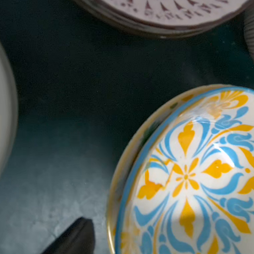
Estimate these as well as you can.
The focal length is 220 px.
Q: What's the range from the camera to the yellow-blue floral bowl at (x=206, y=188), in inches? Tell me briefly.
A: I'd say 6.3 inches.
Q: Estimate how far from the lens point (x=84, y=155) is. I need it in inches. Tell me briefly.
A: That's 6.3 inches.
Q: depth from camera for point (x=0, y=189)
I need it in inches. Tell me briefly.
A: It's roughly 6.1 inches from the lens.
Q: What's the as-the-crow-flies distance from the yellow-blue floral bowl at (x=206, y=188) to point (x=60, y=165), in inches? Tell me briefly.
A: roughly 3.9 inches
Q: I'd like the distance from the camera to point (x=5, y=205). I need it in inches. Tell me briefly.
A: The camera is 6.2 inches from point (x=5, y=205).
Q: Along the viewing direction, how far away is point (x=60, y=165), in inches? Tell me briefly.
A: That's 6.2 inches.
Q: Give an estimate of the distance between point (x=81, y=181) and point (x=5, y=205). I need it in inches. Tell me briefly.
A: Just about 1.6 inches.
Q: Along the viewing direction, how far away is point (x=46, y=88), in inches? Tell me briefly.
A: 5.8 inches or so.
